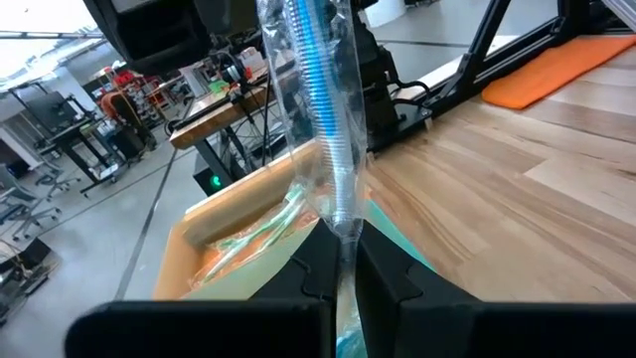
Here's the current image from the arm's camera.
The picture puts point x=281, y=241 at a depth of 32.2 cm.
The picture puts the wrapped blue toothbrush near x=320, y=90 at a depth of 9.7 cm.
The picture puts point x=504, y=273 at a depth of 26.2 cm.
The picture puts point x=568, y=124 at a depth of 37.2 cm.
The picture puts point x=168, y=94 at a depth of 509.5 cm.
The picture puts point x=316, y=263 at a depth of 7.3 cm.
